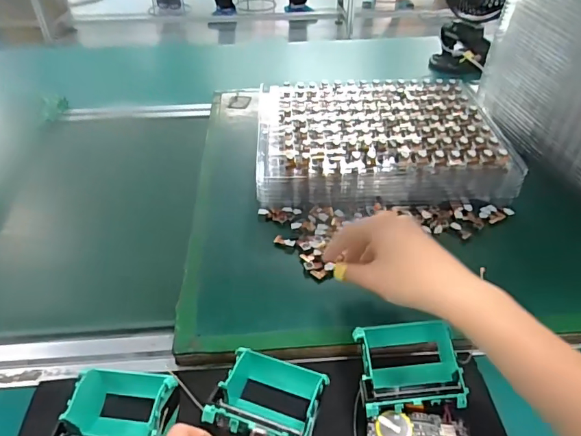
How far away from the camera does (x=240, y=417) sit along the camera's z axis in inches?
11.55

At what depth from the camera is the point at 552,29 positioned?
1.737 ft

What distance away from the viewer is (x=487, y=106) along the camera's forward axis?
65.3cm

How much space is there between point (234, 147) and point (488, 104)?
370 millimetres

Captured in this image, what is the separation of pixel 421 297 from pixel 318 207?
0.209 m

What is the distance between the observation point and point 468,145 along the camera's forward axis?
19.82 inches

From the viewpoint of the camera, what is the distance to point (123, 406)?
13.41 inches

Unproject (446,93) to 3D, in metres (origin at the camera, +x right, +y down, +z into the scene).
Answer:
(0.210, -0.167, 0.606)

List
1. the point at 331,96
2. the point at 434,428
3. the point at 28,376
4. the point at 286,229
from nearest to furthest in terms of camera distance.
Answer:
the point at 434,428, the point at 28,376, the point at 286,229, the point at 331,96

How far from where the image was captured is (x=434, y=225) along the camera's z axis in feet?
1.531

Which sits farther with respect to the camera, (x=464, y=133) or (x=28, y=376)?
(x=464, y=133)

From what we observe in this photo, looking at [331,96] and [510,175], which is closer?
[510,175]

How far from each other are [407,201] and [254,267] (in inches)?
7.52

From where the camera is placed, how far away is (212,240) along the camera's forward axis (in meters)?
0.450

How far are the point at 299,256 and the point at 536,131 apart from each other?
364mm

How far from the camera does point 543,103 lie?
0.555 meters

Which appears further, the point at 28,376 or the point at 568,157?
the point at 568,157

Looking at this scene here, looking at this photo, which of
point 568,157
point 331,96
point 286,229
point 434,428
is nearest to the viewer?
point 434,428

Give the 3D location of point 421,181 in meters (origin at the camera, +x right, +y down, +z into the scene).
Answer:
(0.145, -0.040, 0.496)

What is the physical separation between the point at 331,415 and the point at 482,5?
2.548ft

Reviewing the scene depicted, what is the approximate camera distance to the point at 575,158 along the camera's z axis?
50.9 centimetres

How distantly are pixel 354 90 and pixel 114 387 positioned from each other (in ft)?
1.555

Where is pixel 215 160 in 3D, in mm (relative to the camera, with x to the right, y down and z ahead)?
(-96, -74, 574)
